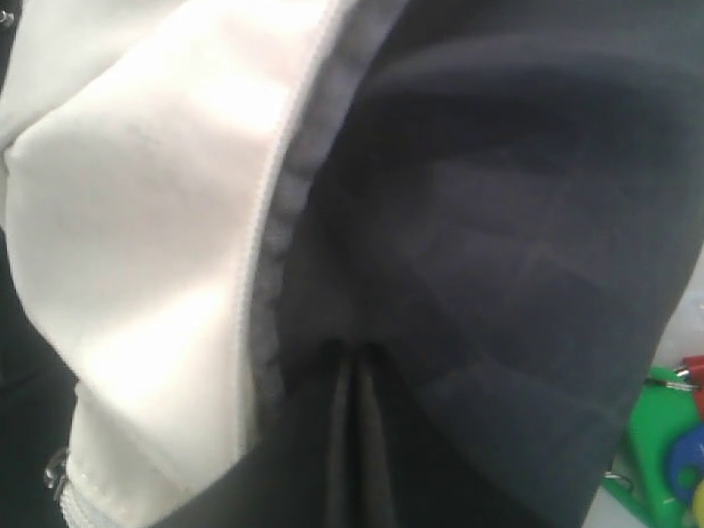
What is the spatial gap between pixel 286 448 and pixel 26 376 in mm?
324

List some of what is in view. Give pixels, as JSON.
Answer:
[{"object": "key tags", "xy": [675, 449]}]

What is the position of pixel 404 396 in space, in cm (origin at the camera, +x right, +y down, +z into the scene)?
(0.9, 2.2, 9.5)

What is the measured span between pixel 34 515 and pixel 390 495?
34.3cm

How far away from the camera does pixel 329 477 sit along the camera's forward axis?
0.072 m

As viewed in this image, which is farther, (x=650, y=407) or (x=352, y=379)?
(x=650, y=407)

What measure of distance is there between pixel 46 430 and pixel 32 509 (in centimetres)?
4.5

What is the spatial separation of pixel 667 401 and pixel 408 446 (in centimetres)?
12.9

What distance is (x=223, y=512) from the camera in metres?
0.063

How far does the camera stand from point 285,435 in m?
0.082

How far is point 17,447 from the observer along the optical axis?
0.340 metres

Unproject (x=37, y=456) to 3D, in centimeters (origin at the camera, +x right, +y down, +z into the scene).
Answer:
(-18.2, 11.1, 33.6)

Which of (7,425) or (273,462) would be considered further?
(7,425)

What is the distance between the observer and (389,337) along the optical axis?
0.153m

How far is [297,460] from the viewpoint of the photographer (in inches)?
2.97

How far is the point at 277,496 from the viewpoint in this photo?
0.067 m

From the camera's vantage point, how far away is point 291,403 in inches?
3.60
